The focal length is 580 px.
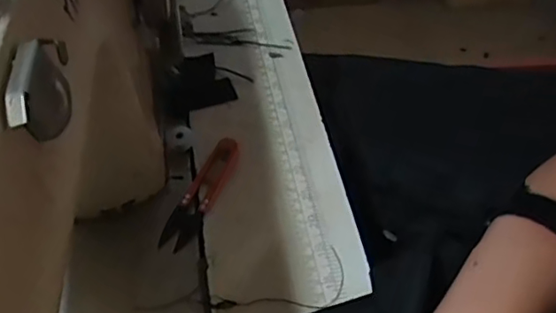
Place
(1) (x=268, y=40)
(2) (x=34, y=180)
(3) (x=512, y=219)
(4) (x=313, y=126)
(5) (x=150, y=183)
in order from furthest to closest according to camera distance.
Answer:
(1) (x=268, y=40)
(4) (x=313, y=126)
(5) (x=150, y=183)
(3) (x=512, y=219)
(2) (x=34, y=180)

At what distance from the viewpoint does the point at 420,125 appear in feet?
2.978

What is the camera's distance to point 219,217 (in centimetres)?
42.1

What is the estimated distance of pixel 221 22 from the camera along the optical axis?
57.2cm

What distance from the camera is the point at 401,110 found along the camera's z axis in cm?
87.2

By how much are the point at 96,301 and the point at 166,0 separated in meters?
0.207

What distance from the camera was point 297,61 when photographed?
54.1 centimetres

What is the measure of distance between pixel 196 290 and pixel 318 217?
102 millimetres

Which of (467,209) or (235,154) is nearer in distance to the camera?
(235,154)

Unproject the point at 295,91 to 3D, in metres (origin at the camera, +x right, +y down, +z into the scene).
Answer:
(0.015, -0.057, 0.514)

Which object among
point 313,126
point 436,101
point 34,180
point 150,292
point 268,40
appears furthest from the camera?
point 436,101

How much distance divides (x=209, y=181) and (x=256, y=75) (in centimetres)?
12.8

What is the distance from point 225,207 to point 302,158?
3.02 inches

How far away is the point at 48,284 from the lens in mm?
177

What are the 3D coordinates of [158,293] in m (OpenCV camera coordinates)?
(-0.079, 0.090, 0.385)

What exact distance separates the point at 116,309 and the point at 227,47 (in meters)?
0.268

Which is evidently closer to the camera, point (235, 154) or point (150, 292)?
point (150, 292)

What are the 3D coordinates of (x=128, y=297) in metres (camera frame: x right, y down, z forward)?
(-0.098, 0.092, 0.382)

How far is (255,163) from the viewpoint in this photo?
45.6 centimetres

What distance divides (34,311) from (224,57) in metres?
0.395

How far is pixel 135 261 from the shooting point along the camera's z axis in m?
0.405

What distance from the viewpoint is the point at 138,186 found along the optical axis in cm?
42.2

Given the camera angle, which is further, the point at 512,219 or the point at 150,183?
the point at 150,183
